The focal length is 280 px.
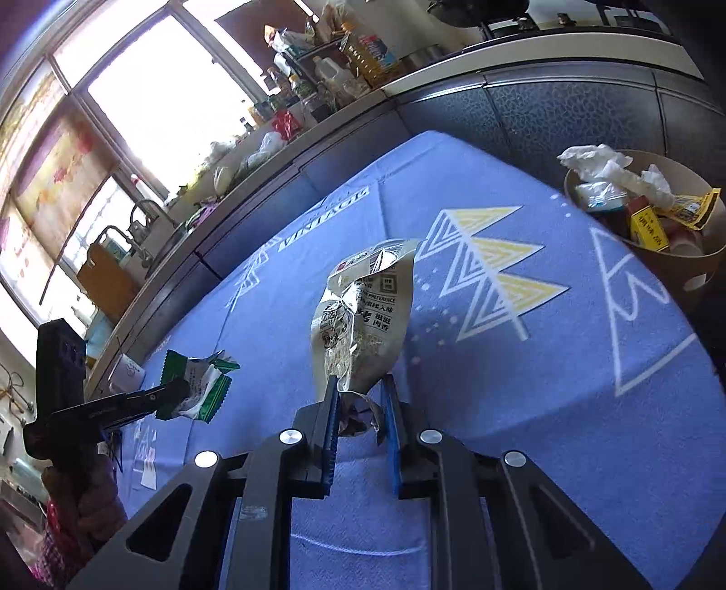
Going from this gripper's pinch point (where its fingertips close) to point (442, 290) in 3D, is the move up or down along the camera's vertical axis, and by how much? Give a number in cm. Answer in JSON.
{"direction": "up", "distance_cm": 5.2}

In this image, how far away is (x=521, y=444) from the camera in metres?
0.100

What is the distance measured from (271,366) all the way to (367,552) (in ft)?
0.587

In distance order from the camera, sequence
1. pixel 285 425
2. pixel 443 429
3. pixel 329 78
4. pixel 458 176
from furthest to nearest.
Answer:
1. pixel 329 78
2. pixel 458 176
3. pixel 285 425
4. pixel 443 429

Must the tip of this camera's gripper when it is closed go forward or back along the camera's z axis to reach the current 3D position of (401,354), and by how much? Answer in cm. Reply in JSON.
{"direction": "forward", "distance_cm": 4.1}

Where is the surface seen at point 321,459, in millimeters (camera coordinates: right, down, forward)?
(-11, 42, 72)

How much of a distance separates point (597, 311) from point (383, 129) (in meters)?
0.840

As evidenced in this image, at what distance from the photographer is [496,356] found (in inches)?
5.20

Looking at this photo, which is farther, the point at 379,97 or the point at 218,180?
the point at 218,180

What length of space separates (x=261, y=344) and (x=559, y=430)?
0.879ft

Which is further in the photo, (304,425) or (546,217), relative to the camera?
(546,217)

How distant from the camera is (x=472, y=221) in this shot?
0.201 metres

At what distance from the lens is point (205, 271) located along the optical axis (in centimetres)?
72.6

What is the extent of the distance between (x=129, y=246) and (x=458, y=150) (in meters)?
1.457

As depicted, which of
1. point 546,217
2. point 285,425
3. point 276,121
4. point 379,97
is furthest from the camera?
point 276,121

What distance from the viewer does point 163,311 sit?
28.53 inches

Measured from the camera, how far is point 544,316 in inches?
4.93

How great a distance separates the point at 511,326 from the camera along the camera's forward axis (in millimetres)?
136

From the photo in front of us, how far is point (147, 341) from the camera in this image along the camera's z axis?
0.740 meters

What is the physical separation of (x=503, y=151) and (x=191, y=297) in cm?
94.0

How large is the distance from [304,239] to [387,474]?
0.337m

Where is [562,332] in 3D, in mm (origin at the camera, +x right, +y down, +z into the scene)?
(104, 10, 114)

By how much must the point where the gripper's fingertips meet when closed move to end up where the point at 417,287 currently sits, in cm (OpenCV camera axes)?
(4.0, -5.5, 6.6)

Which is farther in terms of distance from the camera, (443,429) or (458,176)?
(458,176)

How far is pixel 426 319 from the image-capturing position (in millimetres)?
175

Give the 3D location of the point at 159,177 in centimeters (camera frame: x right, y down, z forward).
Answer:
(-99.2, -67.3, 99.7)

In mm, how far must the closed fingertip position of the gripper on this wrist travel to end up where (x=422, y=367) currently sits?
45
